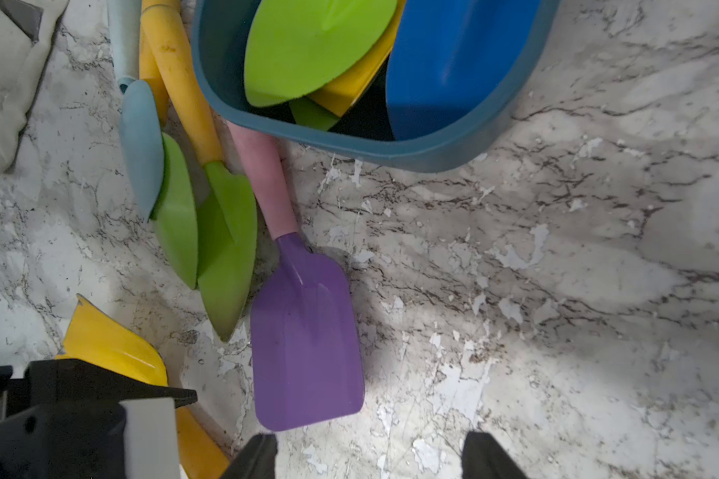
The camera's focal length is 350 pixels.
In the camera image, if the gripper moves a little to the right, is it moving toward or away from the shovel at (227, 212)? away from
Pushing the shovel from its right side in the image, would it travel toward the middle or the edge of the photo? the edge
